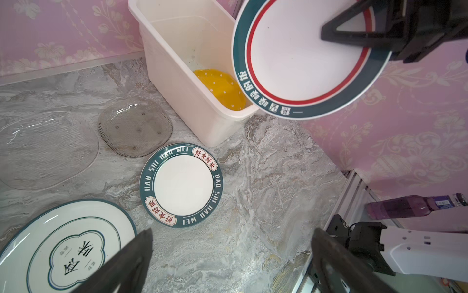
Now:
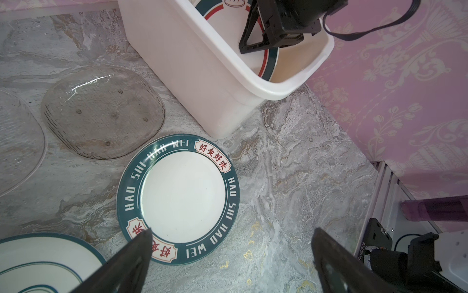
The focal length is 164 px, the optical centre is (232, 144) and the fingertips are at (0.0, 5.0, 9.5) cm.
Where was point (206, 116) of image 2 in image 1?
[200, 131]
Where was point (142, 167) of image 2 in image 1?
[156, 163]
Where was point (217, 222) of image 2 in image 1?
[205, 204]
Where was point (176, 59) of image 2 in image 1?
[180, 94]
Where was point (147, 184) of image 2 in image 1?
[158, 175]
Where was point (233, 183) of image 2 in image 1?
[219, 178]
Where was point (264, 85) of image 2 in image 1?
[228, 112]
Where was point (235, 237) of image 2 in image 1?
[218, 217]
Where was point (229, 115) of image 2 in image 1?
[215, 131]
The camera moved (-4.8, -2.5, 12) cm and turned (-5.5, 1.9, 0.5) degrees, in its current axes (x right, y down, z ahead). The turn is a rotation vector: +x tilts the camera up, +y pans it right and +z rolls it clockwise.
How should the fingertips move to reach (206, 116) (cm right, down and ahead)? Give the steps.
Same point in image 1: (200, 131)
Lens distortion: small
Corrected for the turn = (200, 131) rotated by (5.5, -1.9, -0.5) degrees = (194, 115)
Shift in x = 194 − 206 = -12 px
Pixels from centre = 194 − 232 = -38 px
Depth = (focal length × move right − pixels from centre × move ahead) ÷ shift = (164 × (-4.8) − (-38) × 12) ÷ (-12) = (-787.2 − (-456)) ÷ (-12) = -331.2 ÷ (-12) = 27.6 cm
Right of the camera ≈ -4.4 cm
Down from the camera ≈ -4.3 cm
Offset = (right, down, depth) − fingertips = (-4.4, -4.3, 27.6) − (0.0, 5.0, 9.5) = (-4.4, -9.3, 18.1) cm
Between the fingers? no
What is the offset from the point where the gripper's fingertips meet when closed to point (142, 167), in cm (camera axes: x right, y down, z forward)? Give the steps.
Same point in image 1: (156, 163)
Lens distortion: small
Corrected for the turn = (156, 163) rotated by (5.5, -1.9, -0.5) degrees = (150, 148)
Shift in y = 148 − 167 = -19 px
Pixels from centre = 148 − 144 = 4 px
Depth = (focal length × move down − pixels from centre × move ahead) ÷ shift = (164 × (-2.5) − 4 × 12) ÷ (-19) = (-410 − 48) ÷ (-19) = -458 ÷ (-19) = 24.1 cm
Right of the camera ≈ -13.1 cm
Down from the camera ≈ 3.2 cm
Offset = (right, down, depth) − fingertips = (-13.1, 3.2, 24.1) − (0.0, 5.0, 9.5) = (-13.1, -1.8, 14.6) cm
Between the fingers? no
